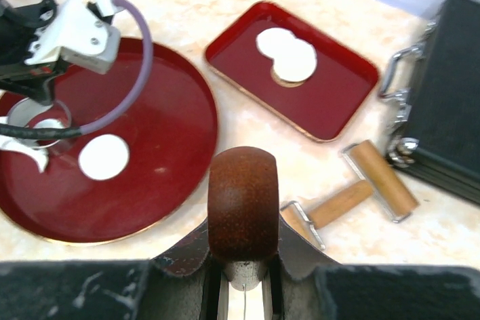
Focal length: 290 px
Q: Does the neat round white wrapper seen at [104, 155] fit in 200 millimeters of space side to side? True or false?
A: True.
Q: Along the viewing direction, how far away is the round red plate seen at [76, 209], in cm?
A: Approx. 36.1 centimeters.
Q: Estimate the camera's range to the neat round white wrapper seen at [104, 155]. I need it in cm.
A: Approx. 38.4 centimeters.
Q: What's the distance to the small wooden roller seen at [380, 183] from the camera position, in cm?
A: Approx. 37.3 centimeters.
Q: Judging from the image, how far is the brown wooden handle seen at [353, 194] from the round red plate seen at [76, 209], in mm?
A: Approx. 345 millimeters.
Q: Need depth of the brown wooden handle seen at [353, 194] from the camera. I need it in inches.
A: Approx. 14.4 inches.
